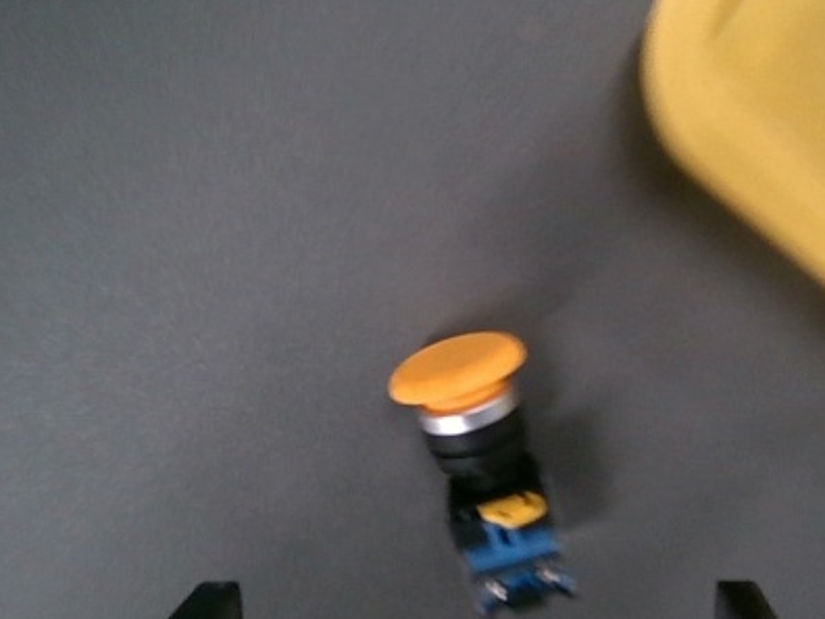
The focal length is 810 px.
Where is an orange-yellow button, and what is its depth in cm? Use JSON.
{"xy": [453, 376], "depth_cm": 21.4}
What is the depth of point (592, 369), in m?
0.246
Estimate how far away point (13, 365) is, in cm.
23.1
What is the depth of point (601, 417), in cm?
25.0
